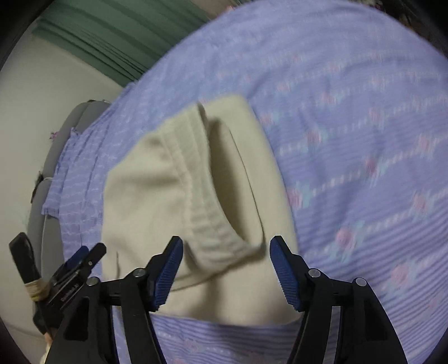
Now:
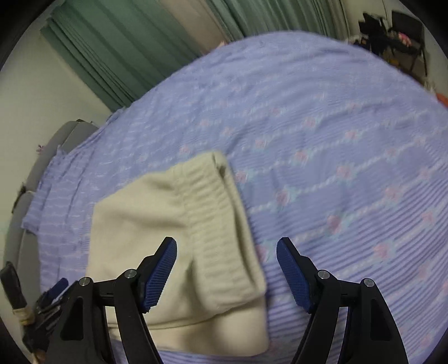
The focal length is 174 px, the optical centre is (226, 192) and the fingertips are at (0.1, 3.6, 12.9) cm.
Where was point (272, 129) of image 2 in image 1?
[294, 74]
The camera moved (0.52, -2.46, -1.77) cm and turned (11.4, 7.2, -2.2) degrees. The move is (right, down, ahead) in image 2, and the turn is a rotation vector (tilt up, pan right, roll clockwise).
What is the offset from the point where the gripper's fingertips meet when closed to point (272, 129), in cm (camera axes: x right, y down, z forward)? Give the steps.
In image 1: (294, 74)
Lens distortion: too large to triangulate
Depth by eye ≈ 24.4 cm
Right of the camera ≈ 6.9 cm
Down from the camera ≈ -9.5 cm
Offset = (right, down, depth) − fingertips = (6.9, -9.5, 24.4) − (0.1, 3.6, 12.9) = (6.8, -13.1, 11.5) cm
Is that point where the fingertips would close? no
